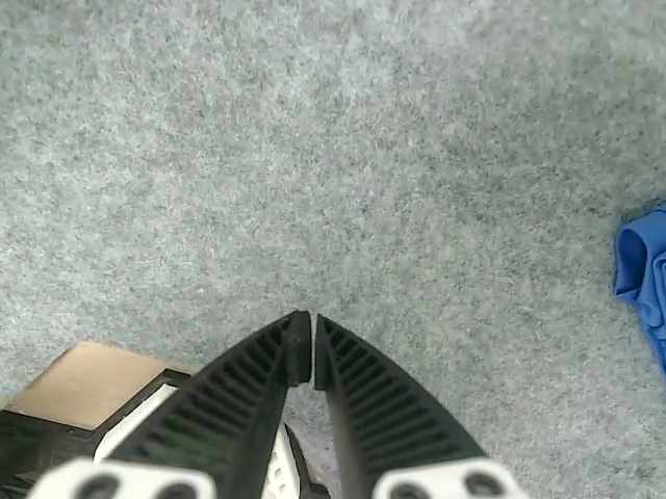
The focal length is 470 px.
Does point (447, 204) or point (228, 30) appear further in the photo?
point (447, 204)

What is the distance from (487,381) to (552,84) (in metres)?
0.151

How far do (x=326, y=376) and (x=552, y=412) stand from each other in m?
0.198

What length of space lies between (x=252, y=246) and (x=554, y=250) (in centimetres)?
14.9

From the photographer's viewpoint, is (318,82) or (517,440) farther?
(517,440)

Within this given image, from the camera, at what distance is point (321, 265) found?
227 mm

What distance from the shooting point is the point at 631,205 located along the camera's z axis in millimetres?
229

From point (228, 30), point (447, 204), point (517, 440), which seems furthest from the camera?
point (517, 440)

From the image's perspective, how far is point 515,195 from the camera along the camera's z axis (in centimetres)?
22.5

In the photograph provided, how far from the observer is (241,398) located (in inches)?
3.83

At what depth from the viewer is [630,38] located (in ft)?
0.668

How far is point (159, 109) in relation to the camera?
205 mm

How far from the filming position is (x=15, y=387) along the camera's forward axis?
23.4 centimetres

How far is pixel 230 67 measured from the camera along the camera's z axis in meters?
0.201

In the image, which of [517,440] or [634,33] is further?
[517,440]

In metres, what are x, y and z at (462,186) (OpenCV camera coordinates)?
(0.057, -0.030, 0.222)

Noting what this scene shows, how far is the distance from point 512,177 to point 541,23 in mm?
66

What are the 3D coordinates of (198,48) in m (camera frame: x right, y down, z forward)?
(-0.061, -0.085, 0.198)

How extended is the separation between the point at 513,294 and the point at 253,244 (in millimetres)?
134

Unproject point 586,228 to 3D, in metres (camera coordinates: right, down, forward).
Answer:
(0.120, -0.011, 0.233)

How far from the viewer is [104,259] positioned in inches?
8.79

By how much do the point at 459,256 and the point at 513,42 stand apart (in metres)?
0.099

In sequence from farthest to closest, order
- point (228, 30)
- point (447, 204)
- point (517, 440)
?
point (517, 440)
point (447, 204)
point (228, 30)
